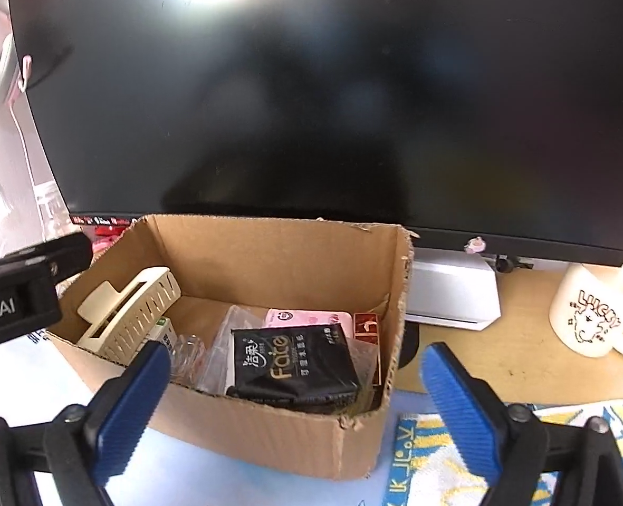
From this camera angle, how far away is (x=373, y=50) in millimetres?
167

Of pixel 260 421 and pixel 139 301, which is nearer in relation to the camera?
pixel 260 421

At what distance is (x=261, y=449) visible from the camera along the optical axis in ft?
0.49

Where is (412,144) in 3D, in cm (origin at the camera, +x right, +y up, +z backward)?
(6.7, 7.1, -20.0)

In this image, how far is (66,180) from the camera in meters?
0.29

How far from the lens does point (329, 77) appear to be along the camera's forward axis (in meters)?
0.18

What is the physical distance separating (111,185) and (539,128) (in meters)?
0.37

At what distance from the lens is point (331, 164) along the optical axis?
0.22 meters

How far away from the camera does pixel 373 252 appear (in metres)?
0.25

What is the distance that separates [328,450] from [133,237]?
0.24 m

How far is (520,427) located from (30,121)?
0.49 m

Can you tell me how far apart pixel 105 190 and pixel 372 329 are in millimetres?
293

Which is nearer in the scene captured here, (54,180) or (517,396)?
(517,396)

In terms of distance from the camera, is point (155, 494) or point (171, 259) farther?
point (171, 259)

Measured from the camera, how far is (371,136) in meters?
0.20

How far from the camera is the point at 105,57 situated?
0.634ft

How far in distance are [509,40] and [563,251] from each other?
172 millimetres

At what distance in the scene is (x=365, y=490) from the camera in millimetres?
168

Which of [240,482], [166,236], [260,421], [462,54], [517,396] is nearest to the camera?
[260,421]

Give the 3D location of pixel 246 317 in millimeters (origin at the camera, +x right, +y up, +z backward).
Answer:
(-48, -48, -236)

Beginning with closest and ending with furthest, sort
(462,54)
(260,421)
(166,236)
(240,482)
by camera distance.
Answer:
1. (260,421)
2. (462,54)
3. (240,482)
4. (166,236)

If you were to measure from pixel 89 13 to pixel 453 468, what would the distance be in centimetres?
44.4

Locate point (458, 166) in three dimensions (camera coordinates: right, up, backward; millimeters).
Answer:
(100, 58, -200)
